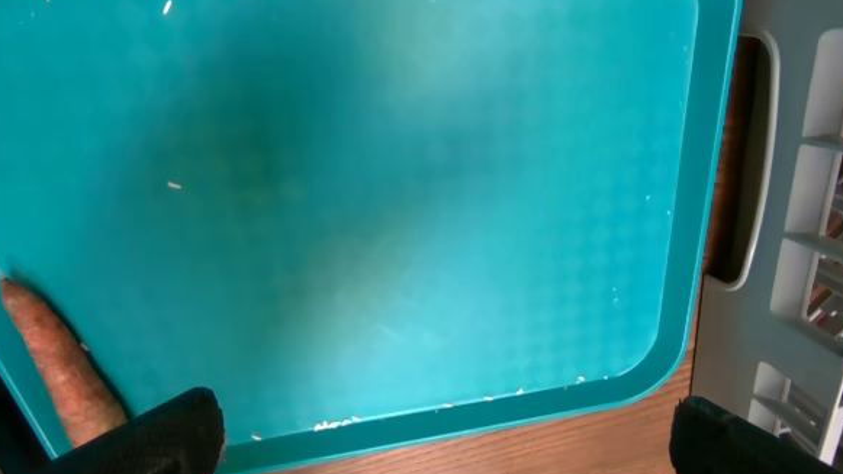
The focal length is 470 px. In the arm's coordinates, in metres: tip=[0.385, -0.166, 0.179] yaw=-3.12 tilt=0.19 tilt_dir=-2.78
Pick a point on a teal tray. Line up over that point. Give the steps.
Teal tray: pixel (348, 190)
Going straight down, the gripper lands at: (389, 184)
Error right in the image ≈ -0.022 m
Error up in the image ≈ -0.003 m
Image right, in the arm's axes = (cos(yaw), sin(yaw)) = (cos(-3.12), sin(-3.12)) = (-1.000, -0.022)
Image up, in the arm's axes = (-sin(yaw), cos(yaw)) = (0.022, -1.000)
Move = error right * image right + error up * image up = -0.022 * (-1.000, -0.022) + (-0.003) * (0.022, -1.000) = (0.022, 0.003) m
Target = tip + move = (0.385, -0.166) + (0.022, 0.003) = (0.407, -0.163) m
Distance to move = sqrt(0.022^2 + 0.003^2) = 0.022 m
Lined up before moving (within 0.02 m)? 0.022 >= 0.02, so no
